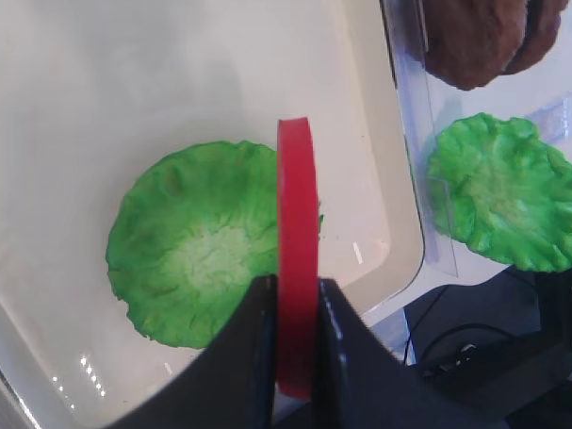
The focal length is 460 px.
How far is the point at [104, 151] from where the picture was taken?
23.6 cm, roughly.
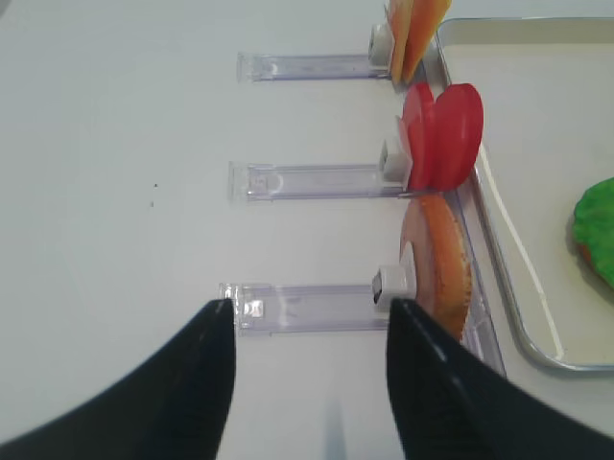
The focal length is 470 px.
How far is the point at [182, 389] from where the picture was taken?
7.6 cm, roughly.
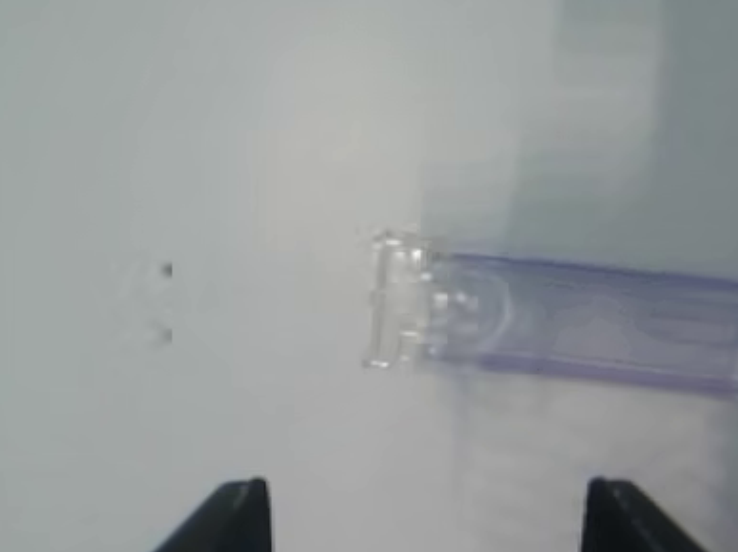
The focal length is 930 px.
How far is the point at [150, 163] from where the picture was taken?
27.4 cm, roughly.
